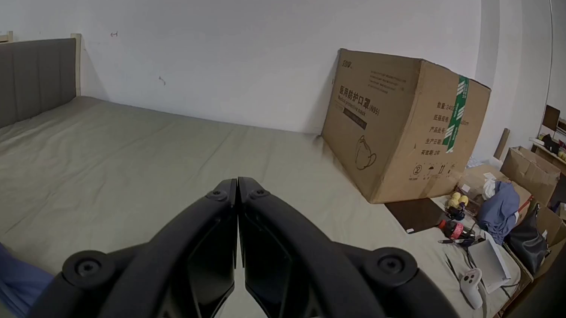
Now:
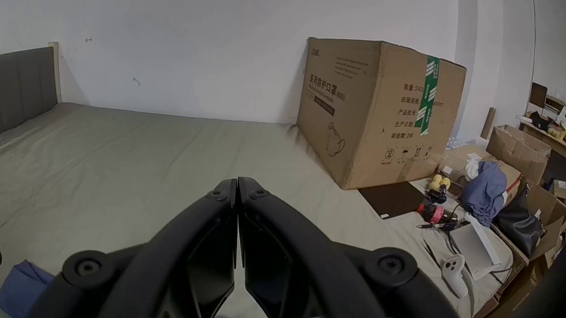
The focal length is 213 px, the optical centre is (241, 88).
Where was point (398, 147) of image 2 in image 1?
[425, 163]
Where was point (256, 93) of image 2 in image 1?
[284, 101]
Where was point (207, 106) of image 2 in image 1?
[233, 110]
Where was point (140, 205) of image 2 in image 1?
[170, 212]
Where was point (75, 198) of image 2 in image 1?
[97, 201]
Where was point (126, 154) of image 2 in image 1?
[151, 156]
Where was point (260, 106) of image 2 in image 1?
[287, 114]
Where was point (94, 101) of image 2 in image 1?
[115, 97]
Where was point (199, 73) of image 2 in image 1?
[227, 77]
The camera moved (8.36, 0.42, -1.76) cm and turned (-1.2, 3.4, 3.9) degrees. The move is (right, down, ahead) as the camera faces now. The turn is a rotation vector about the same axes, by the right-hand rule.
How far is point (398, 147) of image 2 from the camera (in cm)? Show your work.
Same point in image 1: (425, 163)
Lens distortion: too large to triangulate
Depth ≈ 59.1 cm
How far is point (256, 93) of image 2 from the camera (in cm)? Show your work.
Same point in image 1: (284, 101)
Lens distortion: small
With the camera's turn undone = (284, 101) rotated by (1.2, -3.4, -3.9) degrees = (272, 94)
Shift in x = 272 - 256 = 16 px
Pixels from centre = 272 - 241 = 31 px
Depth = (focal length * move right - pixels from centre * move ahead) / shift = (213 * 8.36 - 31 * (-1.76)) / 16 = (1780.68 - (-54.56)) / 16 = 1835.24 / 16 = 114.7 cm
